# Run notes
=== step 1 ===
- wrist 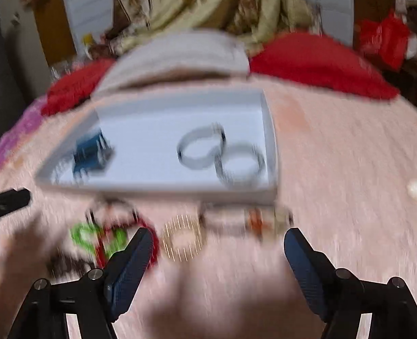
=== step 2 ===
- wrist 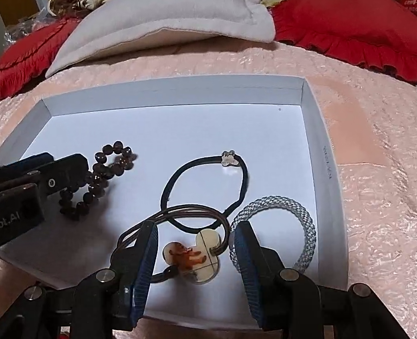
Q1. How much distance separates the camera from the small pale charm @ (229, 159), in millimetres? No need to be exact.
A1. roughly 187 mm

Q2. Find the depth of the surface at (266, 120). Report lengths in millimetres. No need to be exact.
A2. roughly 226 mm

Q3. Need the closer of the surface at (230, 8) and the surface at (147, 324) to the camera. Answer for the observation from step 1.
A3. the surface at (147, 324)

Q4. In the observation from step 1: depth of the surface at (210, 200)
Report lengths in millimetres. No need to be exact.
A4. roughly 192 mm

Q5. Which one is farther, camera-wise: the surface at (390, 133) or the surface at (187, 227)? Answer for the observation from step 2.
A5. the surface at (390, 133)

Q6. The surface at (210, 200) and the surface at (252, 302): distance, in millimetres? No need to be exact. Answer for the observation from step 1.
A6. roughly 99 mm

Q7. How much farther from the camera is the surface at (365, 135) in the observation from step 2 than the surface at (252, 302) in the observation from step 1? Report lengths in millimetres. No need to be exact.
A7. 69 mm

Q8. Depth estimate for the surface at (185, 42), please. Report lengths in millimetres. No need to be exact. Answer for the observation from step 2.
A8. roughly 370 mm

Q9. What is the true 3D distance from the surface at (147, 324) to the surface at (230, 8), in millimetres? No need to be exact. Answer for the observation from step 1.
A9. roughly 1085 mm

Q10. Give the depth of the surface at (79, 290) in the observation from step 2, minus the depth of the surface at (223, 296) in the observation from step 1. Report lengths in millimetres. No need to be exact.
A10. -70 mm

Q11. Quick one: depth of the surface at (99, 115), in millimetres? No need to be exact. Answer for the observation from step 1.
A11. roughly 389 mm

